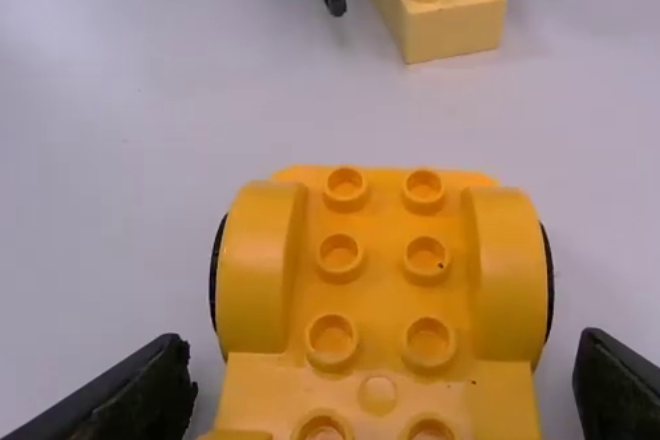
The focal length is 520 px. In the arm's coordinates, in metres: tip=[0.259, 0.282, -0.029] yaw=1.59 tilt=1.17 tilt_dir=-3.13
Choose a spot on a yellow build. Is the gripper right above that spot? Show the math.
Yellow build: at (381, 297)
Going straight down, the gripper lands at: (382, 360)
Error right in the image ~ 0.000 m
Error up in the image ~ 0.006 m
Image right, in the arm's axes = (cos(yaw), sin(yaw)) = (cos(1.59), sin(1.59)) = (-0.019, 1.000)
Image up, in the arm's axes = (-sin(yaw), cos(yaw)) = (-1.000, -0.019)
Move = error right * image right + error up * image up = 0.000 * (-0.019, 1.000) + 0.006 * (-1.000, -0.019) = (-0.006, 0.000) m
Target = tip + move = (0.259, 0.282) + (-0.006, 0.000) = (0.253, 0.282) m
Distance to move = sqrt((-0.006)**2 + 0.000**2) = 0.006 m
Lined up (within 0.02 m)? 0.006 < 0.02, so yes
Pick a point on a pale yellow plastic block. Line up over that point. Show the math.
Pale yellow plastic block: at (440, 3)
Going straight down, the gripper lands at: (382, 360)
Error right in the image ~ 0.018 m
Error up in the image ~ 0.107 m
Image right, in the arm's axes = (cos(yaw), sin(yaw)) = (cos(1.59), sin(1.59)) = (-0.019, 1.000)
Image up, in the arm's axes = (-sin(yaw), cos(yaw)) = (-1.000, -0.019)
Move = error right * image right + error up * image up = 0.018 * (-0.019, 1.000) + 0.107 * (-1.000, -0.019) = (-0.107, 0.016) m
Target = tip + move = (0.259, 0.282) + (-0.107, 0.016) = (0.152, 0.298) m
Distance to move = sqrt((-0.107)**2 + 0.016**2) = 0.108 m
Lined up to begin with (within 0.02 m)? 0.108 >= 0.02, so no
